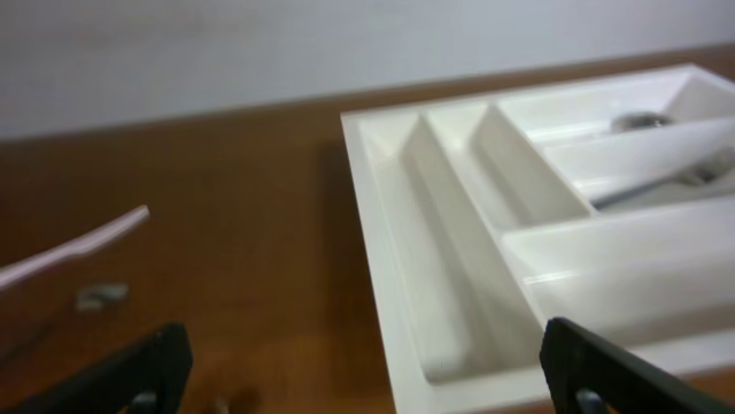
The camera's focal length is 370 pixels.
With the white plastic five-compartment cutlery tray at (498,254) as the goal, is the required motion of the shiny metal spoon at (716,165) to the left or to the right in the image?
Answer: left
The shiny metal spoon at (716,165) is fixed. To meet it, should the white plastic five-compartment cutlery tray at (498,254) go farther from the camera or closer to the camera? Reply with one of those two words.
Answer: farther
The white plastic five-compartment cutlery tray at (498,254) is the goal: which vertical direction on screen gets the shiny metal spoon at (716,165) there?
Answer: down
